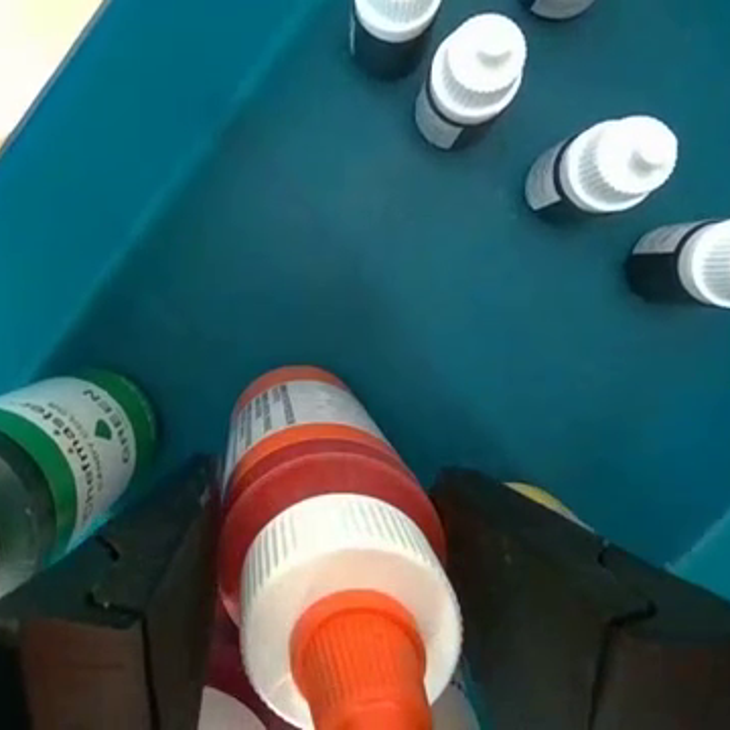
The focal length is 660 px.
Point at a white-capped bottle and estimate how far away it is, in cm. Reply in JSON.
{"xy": [601, 171], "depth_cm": 12.3}
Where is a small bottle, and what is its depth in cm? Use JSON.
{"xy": [475, 74], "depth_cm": 12.3}
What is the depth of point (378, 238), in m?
0.17
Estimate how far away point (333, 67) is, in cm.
16.4
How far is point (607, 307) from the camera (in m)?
0.17
